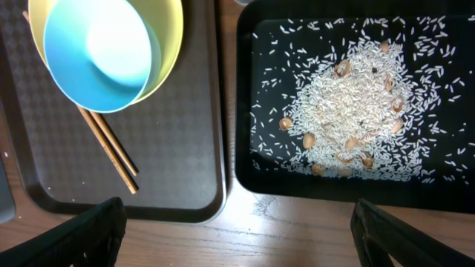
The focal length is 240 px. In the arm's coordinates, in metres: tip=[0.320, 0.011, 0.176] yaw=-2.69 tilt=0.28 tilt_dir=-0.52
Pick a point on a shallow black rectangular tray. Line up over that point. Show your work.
Shallow black rectangular tray: pixel (442, 196)
Spot straight below the gripper: (262, 131)
Offset right in the image ~ 0.185 m
Offset up in the image ~ -0.059 m
Image right, in the arm's axes = (cos(yaw), sin(yaw)) = (cos(-2.69), sin(-2.69)) = (-0.900, -0.436)
Image up, in the arm's axes = (-sin(yaw), cos(yaw)) = (0.436, -0.900)
Move = offset right * image right + offset up * image up = 0.185 * (-0.900, -0.436) + (-0.059) * (0.436, -0.900) = (-0.192, -0.028) m
Goal = tip + move = (0.320, 0.011) + (-0.192, -0.028) = (0.128, -0.017) m
Length of the move = sqrt((-0.192)**2 + (-0.028)**2) = 0.194 m
Lined up before the move (within 0.02 m)? 0.194 >= 0.02, so no
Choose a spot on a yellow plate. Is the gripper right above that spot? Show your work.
Yellow plate: pixel (160, 12)
Spot straight below the gripper: (262, 131)
Offset right in the image ~ -0.112 m
Offset up in the image ~ 0.130 m
Image right, in the arm's axes = (cos(yaw), sin(yaw)) = (cos(-2.69), sin(-2.69)) = (-0.900, -0.436)
Image up, in the arm's axes = (-sin(yaw), cos(yaw)) = (0.436, -0.900)
Move = offset right * image right + offset up * image up = -0.112 * (-0.900, -0.436) + 0.130 * (0.436, -0.900) = (0.157, -0.068) m
Goal = tip + move = (0.320, 0.011) + (0.157, -0.068) = (0.477, -0.057) m
Length of the move = sqrt(0.157**2 + (-0.068)**2) = 0.171 m
Lined up (within 0.02 m)? 0.171 >= 0.02, so no
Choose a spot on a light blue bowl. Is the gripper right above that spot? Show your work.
Light blue bowl: pixel (96, 41)
Spot straight below the gripper: (262, 131)
Offset right in the image ~ -0.198 m
Offset up in the image ~ 0.103 m
Image right, in the arm's axes = (cos(yaw), sin(yaw)) = (cos(-2.69), sin(-2.69)) = (-0.900, -0.436)
Image up, in the arm's axes = (-sin(yaw), cos(yaw)) = (0.436, -0.900)
Move = offset right * image right + offset up * image up = -0.198 * (-0.900, -0.436) + 0.103 * (0.436, -0.900) = (0.223, -0.006) m
Goal = tip + move = (0.320, 0.011) + (0.223, -0.006) = (0.543, 0.005) m
Length of the move = sqrt(0.223**2 + (-0.006)**2) = 0.223 m
Lined up (within 0.02 m)? 0.223 >= 0.02, so no
